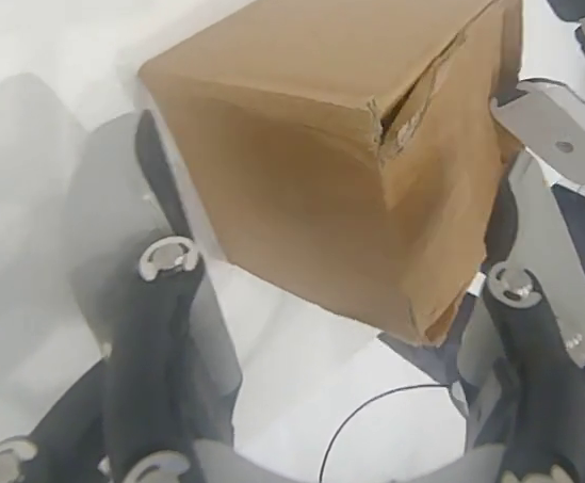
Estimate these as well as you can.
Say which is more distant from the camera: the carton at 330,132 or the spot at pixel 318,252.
spot at pixel 318,252
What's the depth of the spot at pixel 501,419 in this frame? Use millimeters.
79
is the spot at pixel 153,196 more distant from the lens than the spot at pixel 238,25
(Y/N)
N
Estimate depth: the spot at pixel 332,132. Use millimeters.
107
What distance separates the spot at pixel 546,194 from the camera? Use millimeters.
110
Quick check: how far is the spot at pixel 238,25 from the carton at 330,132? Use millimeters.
64
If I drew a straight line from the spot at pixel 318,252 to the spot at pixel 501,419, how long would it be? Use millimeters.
70
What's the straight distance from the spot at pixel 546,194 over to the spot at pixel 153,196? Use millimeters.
84
